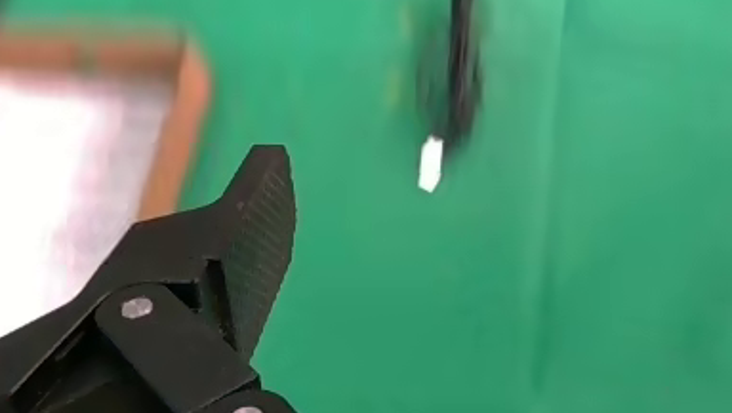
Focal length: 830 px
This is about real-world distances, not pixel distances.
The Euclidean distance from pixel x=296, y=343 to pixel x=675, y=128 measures 0.248 meters.
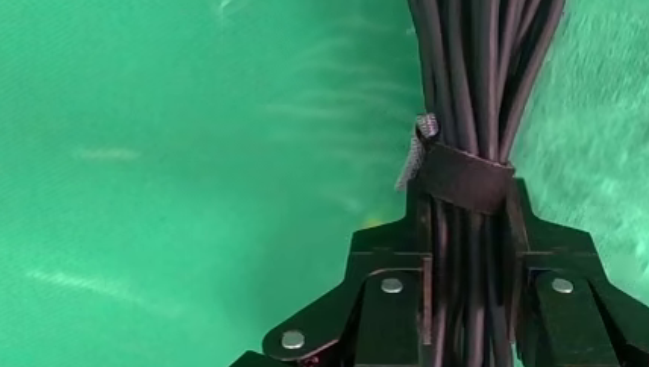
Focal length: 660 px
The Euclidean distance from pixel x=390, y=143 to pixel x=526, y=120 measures 0.037 meters.
